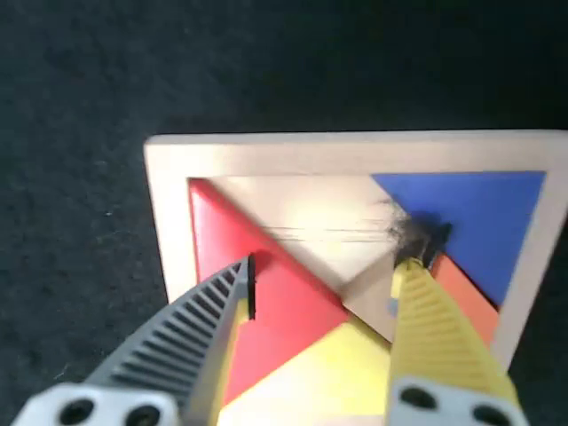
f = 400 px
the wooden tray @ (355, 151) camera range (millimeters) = 110
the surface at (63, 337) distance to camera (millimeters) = 144
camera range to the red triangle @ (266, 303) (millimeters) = 134
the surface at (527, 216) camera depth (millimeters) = 118
